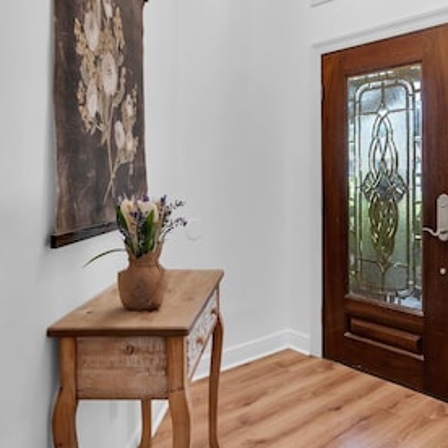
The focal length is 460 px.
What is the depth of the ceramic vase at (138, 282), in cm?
132.3
